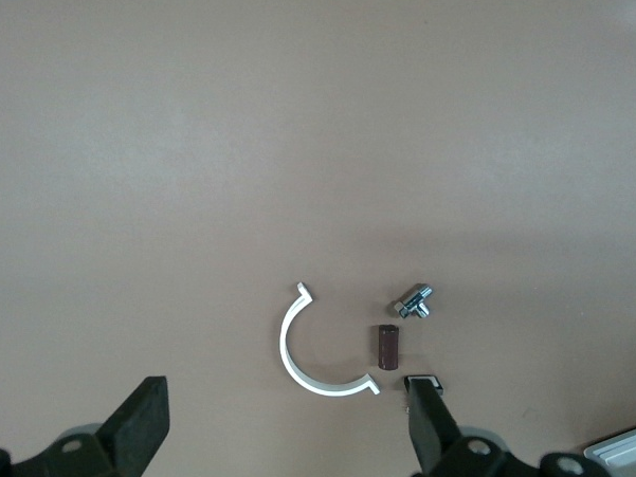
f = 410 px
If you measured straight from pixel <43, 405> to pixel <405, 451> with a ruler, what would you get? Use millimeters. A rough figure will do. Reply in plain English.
558 mm or so.
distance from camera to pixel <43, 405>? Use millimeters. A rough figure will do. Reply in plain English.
Around 602 mm.
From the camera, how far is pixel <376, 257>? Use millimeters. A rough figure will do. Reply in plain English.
About 599 mm.
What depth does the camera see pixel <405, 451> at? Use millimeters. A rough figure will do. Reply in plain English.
Somewhere near 636 mm.
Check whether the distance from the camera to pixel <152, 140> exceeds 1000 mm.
no
